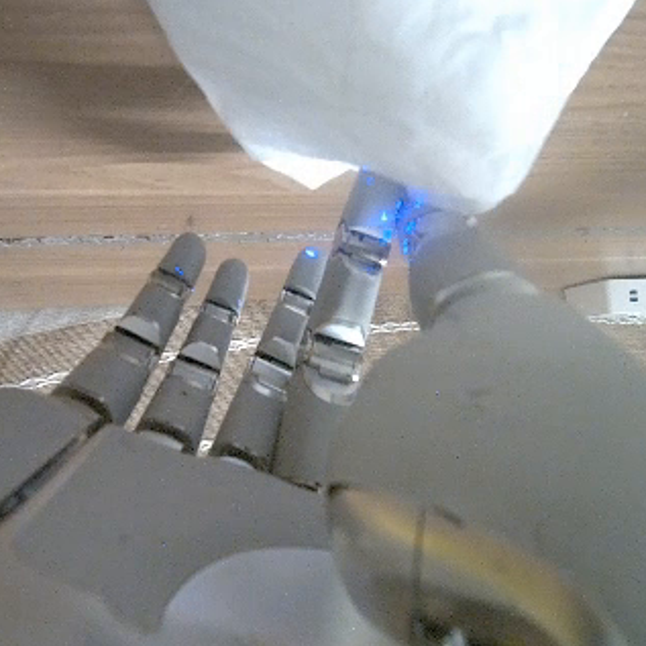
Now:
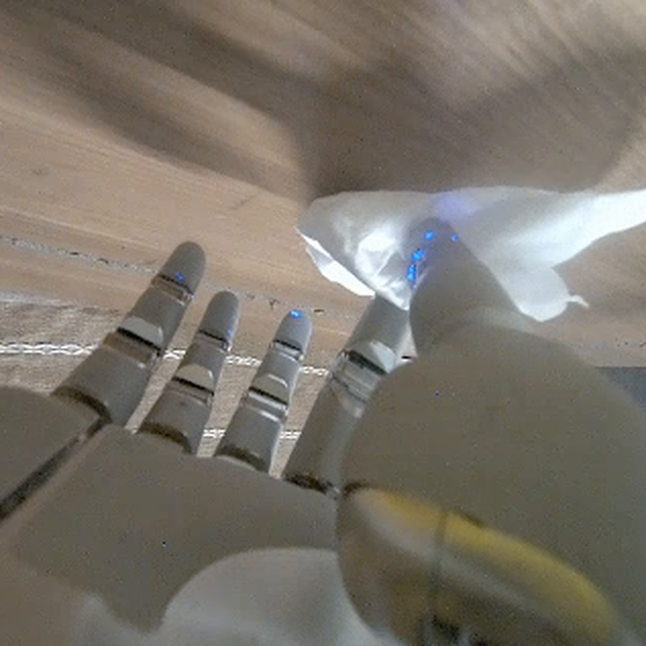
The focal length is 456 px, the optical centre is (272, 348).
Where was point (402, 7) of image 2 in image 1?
out of view
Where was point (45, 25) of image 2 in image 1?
out of view
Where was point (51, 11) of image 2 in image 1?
out of view
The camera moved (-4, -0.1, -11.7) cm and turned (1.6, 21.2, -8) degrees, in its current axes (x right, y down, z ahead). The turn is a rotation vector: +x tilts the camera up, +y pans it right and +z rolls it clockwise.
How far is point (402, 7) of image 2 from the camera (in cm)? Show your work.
Match in image 1: out of view, so can't triangulate
Depth by eye ≈ 12.4 cm
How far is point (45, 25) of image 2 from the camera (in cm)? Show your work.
Match in image 1: out of view, so can't triangulate
Depth by eye ≈ 13.9 cm
